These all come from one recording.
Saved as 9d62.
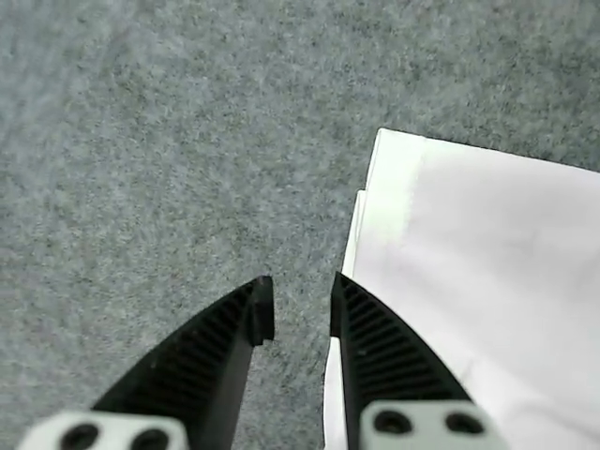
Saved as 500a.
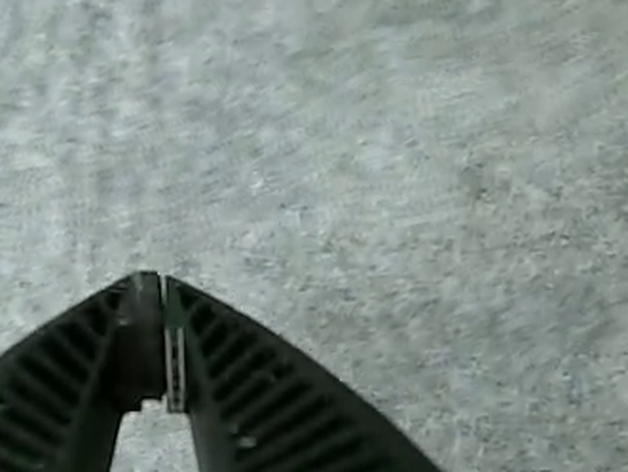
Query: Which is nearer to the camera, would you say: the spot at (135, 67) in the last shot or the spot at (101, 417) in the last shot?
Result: the spot at (101, 417) in the last shot
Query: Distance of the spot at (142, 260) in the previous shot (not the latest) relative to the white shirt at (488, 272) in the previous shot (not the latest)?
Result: roughly 6.1 inches
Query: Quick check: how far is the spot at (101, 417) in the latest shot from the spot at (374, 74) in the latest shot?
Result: roughly 4.4 inches
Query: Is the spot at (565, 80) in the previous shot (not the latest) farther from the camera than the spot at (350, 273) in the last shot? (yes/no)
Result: no
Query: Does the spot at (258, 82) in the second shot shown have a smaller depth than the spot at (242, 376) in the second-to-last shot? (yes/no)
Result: no
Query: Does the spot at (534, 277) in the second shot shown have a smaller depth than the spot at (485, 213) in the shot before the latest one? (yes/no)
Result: no
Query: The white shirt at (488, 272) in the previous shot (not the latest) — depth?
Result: roughly 7.3 inches
